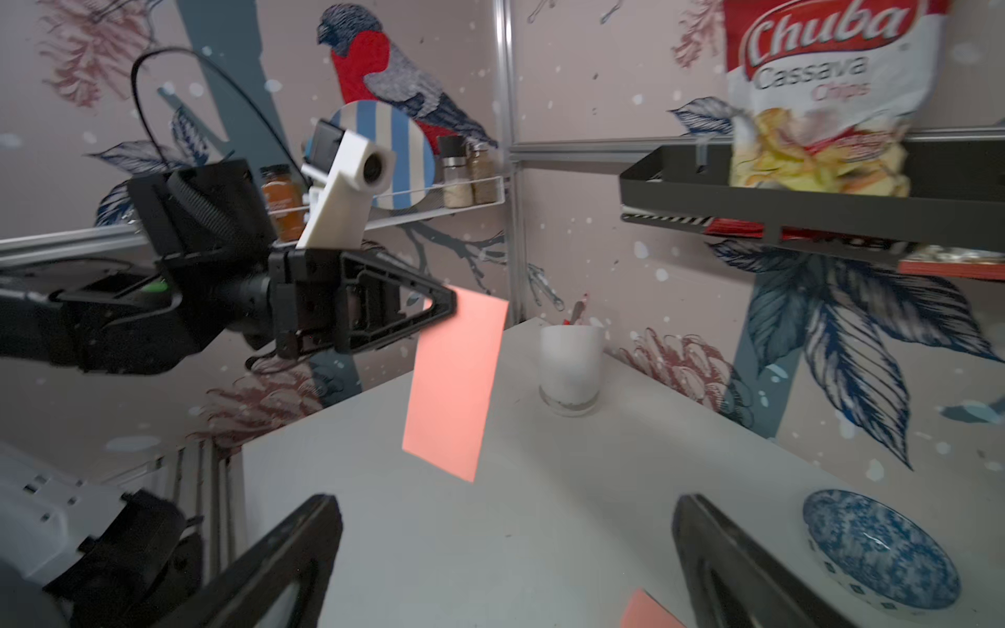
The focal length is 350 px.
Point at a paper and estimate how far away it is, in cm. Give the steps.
Pixel: (458, 345)
Edges: (435, 466), (469, 291)
Size in pixels = sqrt((469 - 435)**2 + (466 - 291)**2) = 178 px
Real size ~ 11.4 cm
Distance from the camera = focal length * real size / size in pixels = 350 * 11.4 / 178 = 22.4 cm
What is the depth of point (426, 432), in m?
0.243
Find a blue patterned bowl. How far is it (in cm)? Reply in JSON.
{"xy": [870, 548], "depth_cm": 40.6}
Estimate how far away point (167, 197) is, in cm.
23.3
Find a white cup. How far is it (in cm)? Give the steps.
Pixel: (570, 343)
Edges: (539, 368), (600, 372)
Size in pixels = sqrt((600 - 539)**2 + (372 - 368)**2) = 61 px
Real size ~ 10.6 cm
Distance from the camera = focal length * real size / size in pixels = 350 * 10.6 / 61 = 60.8 cm
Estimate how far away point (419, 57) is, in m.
0.699
